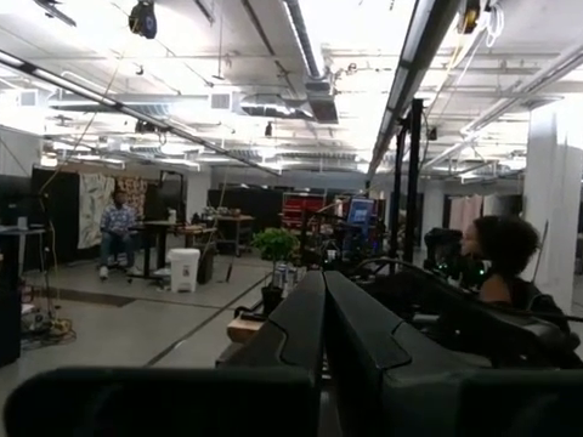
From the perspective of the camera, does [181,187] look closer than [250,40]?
No

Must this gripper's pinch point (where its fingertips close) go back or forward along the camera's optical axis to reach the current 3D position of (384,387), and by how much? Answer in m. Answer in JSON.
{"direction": "back", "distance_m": 0.052}

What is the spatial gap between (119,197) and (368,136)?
3415 mm

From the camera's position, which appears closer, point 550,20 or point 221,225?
point 550,20

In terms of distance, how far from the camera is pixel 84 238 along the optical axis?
189.91 inches

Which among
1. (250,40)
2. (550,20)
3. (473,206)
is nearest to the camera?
(550,20)

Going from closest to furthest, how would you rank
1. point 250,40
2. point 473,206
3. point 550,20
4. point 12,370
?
point 12,370 → point 550,20 → point 250,40 → point 473,206

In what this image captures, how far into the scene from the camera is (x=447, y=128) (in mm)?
5281

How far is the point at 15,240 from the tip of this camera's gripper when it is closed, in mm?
4028

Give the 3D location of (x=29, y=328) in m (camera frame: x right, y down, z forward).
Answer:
(-2.218, 0.932, 3.284)

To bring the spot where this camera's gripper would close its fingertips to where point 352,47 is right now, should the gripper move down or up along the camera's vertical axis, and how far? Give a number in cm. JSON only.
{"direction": "up", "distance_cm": 169.1}

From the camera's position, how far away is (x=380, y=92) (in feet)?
15.59

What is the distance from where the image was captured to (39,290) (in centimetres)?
371.4

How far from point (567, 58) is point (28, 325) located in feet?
17.16

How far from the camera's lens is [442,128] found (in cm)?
529.7

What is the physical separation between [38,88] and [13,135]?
692 mm

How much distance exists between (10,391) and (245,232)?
3496 mm

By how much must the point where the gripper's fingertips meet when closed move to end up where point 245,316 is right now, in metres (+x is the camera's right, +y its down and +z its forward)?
(-0.229, 0.450, 1.778)

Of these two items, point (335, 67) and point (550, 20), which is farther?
point (335, 67)

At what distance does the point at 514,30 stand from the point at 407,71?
1.55 m

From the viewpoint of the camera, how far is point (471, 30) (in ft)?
10.10

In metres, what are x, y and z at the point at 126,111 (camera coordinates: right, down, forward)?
(-2.123, -1.387, 5.056)

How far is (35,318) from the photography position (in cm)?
338.4

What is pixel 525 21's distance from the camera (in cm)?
328.7

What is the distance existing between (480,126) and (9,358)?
211.87 inches

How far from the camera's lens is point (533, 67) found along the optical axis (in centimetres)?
400.1

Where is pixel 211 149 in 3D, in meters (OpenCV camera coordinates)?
(-1.112, -0.959, 5.506)
